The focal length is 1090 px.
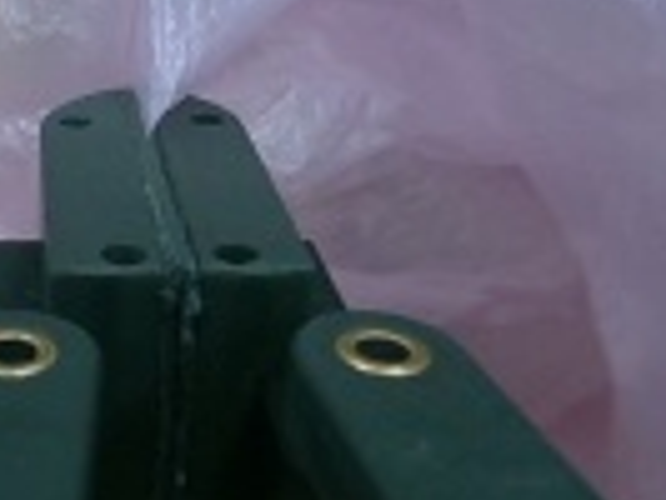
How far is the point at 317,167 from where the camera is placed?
152mm

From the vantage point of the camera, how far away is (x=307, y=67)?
0.153m

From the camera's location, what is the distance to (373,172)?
0.154m

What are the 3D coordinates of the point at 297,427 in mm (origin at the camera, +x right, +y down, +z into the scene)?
(-3, 12, 79)

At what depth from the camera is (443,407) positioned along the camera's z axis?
75 mm

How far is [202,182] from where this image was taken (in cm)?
10.2

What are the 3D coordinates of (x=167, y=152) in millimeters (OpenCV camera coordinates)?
(-17, -10, 112)

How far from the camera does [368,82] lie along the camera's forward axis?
0.154 meters

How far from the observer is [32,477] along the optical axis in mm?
62

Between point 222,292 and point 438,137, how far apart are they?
0.243ft

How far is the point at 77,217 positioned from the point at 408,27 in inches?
2.93

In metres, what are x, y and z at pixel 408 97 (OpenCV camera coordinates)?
(0.009, -0.021, 0.154)

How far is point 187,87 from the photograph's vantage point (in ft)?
0.451

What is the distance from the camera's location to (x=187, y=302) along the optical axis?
86mm
